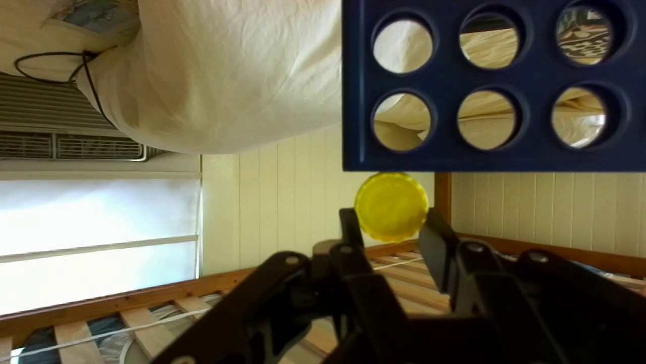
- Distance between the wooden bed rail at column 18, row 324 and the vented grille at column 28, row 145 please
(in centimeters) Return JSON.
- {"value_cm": 43}
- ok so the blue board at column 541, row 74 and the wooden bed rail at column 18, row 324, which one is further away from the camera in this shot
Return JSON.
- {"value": "wooden bed rail"}
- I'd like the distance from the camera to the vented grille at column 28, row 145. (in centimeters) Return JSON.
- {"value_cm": 91}
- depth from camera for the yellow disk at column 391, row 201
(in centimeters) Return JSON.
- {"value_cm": 16}
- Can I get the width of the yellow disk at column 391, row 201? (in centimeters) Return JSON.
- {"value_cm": 3}
